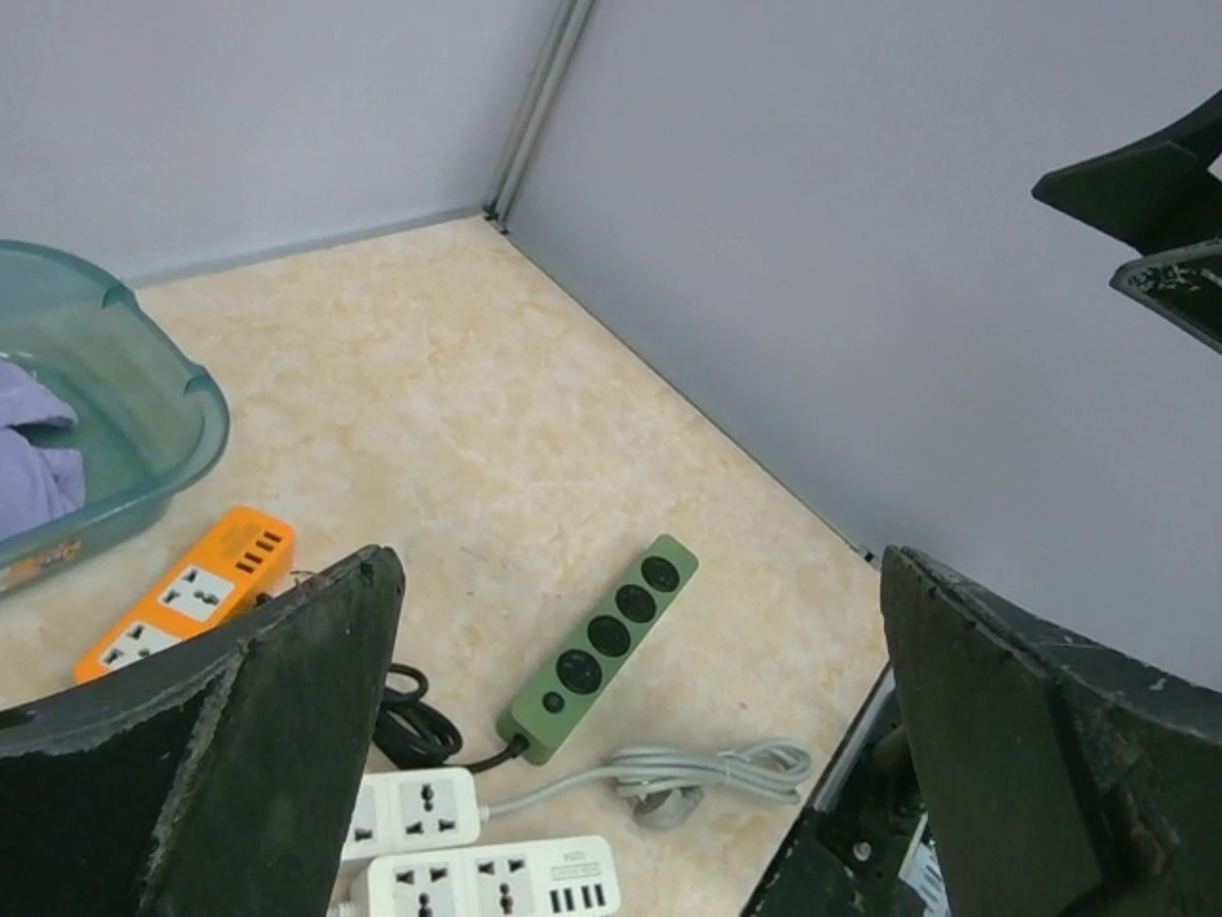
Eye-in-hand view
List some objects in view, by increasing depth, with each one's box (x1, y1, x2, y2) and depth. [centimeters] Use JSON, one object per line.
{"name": "white power strip", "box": [342, 768, 481, 864], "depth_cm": 50.2}
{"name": "orange power strip", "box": [74, 506, 294, 684], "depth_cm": 55.6}
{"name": "green power strip", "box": [498, 535, 699, 764], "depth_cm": 59.1}

